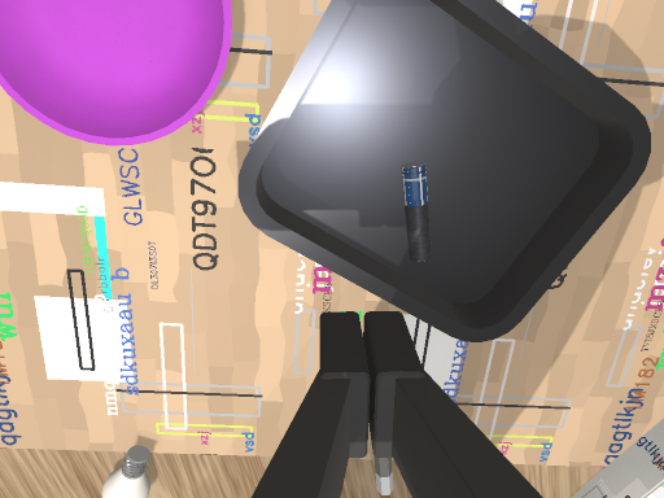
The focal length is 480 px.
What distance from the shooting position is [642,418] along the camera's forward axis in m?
0.272

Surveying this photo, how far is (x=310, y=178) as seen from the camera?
8.38 inches

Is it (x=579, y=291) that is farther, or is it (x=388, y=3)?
(x=579, y=291)

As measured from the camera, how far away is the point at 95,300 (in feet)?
0.767

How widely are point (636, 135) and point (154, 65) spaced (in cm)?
19.3

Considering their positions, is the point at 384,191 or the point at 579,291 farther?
the point at 579,291

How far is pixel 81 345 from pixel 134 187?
9.0 cm

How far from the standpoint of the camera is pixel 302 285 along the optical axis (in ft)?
0.771

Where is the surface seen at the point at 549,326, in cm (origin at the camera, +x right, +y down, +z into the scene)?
(11.3, 4.0, 24.8)

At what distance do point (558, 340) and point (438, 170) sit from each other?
116mm

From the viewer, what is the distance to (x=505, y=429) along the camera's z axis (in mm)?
271

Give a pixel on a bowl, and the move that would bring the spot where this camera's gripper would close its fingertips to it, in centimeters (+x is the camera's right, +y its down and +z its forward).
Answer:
(113, 64), offset (-9.5, -9.9, 7.3)

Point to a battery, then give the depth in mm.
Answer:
(416, 210), 209 mm

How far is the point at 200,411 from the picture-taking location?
26.0 centimetres

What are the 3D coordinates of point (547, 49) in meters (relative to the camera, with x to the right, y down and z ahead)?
(0.079, -0.073, 0.175)

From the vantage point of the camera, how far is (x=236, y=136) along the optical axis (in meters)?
0.208

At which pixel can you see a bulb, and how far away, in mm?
[130,476], 251 mm

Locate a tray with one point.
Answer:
[477, 140]

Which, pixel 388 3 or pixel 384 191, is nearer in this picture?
pixel 388 3

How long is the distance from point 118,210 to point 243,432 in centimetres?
13.8

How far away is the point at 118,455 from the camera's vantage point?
26.9cm
